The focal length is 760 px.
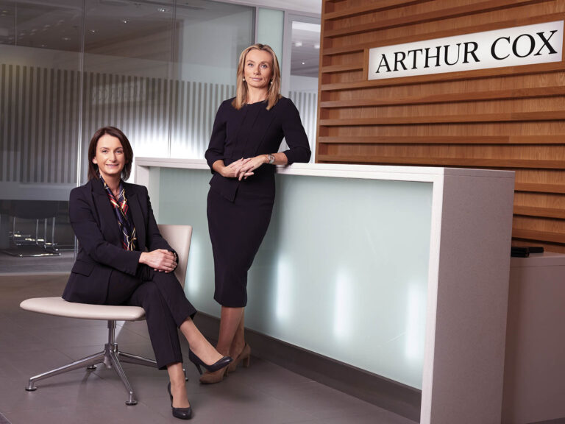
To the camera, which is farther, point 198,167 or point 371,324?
point 198,167

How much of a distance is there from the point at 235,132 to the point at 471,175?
1370 mm

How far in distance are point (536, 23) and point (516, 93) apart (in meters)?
0.41

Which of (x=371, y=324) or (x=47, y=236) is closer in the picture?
(x=371, y=324)

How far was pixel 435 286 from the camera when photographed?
3137 mm

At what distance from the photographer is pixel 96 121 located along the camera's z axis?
8.06m

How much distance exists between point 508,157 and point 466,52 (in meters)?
0.77

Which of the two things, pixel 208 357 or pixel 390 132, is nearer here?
pixel 208 357

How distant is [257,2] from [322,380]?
20.0 feet

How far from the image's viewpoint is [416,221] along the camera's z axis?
3344mm

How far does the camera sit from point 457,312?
321 cm

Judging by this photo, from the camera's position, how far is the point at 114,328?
3.87m

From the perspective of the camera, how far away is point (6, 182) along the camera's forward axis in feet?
24.8

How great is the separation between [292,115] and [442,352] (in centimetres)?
154

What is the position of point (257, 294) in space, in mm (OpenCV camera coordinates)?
(-145, 481, 4477)

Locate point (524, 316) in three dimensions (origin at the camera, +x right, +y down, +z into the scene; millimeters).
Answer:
(1112, 483, 3514)

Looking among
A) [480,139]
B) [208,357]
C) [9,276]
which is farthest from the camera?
[9,276]

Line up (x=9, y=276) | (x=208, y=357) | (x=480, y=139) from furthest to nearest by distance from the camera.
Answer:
1. (x=9, y=276)
2. (x=480, y=139)
3. (x=208, y=357)

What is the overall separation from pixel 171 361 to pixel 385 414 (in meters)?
1.03

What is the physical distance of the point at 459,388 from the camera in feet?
10.6

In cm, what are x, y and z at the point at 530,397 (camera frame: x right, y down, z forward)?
(116, 86, 357)

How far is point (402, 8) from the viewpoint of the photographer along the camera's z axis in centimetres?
549

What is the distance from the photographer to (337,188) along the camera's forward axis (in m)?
3.84
